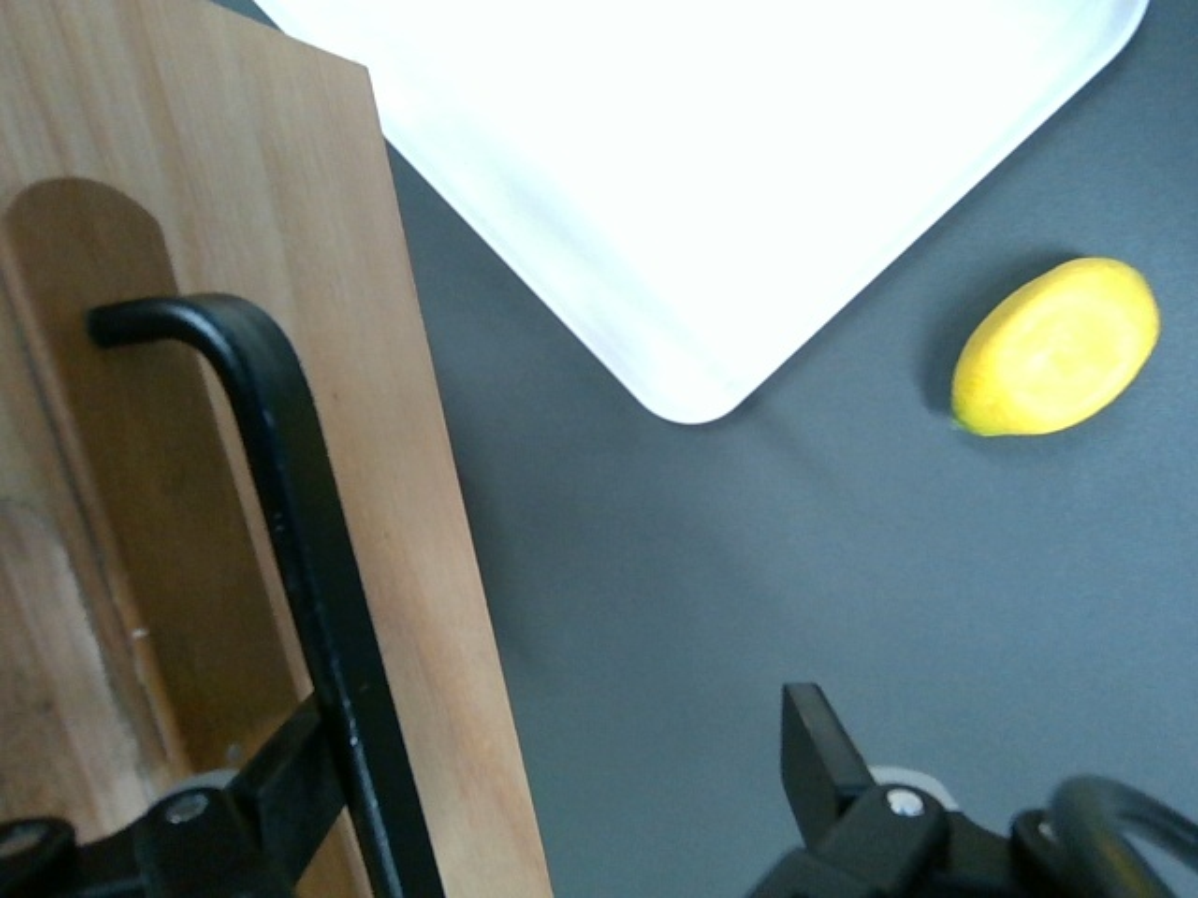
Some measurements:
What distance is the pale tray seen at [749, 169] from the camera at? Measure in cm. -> 33.2 cm.
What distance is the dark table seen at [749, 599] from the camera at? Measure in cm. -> 39.6 cm.
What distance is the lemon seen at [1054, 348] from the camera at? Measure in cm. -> 28.1 cm.
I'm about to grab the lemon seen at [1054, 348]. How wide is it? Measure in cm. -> 5.7 cm.
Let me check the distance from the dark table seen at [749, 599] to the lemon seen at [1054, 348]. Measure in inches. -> 7.6 in.
